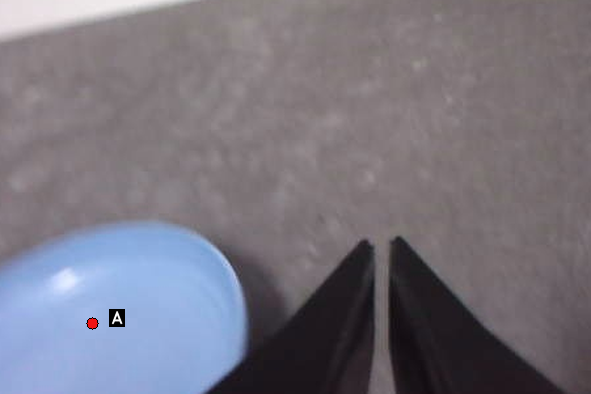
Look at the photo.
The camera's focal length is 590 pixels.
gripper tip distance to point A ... 0.249 metres
